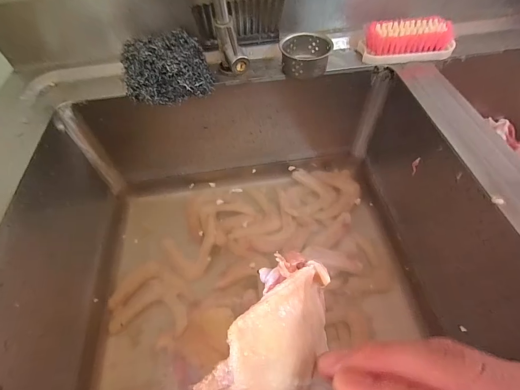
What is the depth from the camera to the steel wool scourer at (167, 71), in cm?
41.0
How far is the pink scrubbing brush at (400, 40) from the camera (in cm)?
42.9
